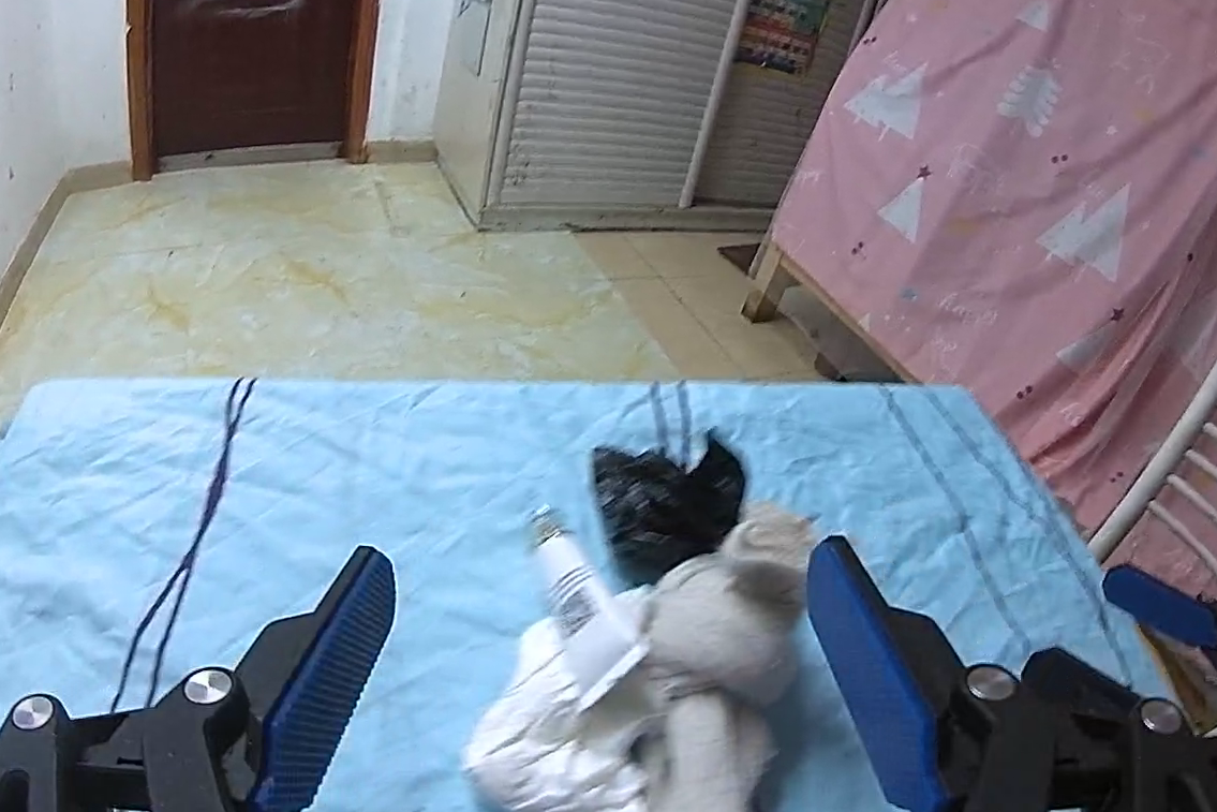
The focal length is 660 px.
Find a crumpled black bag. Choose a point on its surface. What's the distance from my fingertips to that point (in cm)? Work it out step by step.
Where the fingertips would meet: at (595, 557), depth ≈ 13.1 cm
Crumpled black bag: at (668, 513), depth ≈ 24.0 cm
Ahead = object depth − fingertip depth = 24.0 − 13.1 = 10.9 cm
Right of the fingertips ≈ 2.7 cm
Down from the fingertips ≈ 1.3 cm
Total distance = √(ahead² + right² + down²) = √(10.9² + 2.7² + 1.3²) = 11.3 cm
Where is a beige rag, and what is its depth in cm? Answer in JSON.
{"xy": [732, 641], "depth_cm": 18.7}
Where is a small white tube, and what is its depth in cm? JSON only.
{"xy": [577, 588], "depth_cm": 21.3}
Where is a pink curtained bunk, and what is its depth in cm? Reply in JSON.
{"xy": [1129, 137], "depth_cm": 99.0}
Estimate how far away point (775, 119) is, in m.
2.284
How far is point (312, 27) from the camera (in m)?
1.925
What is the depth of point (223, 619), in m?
0.197
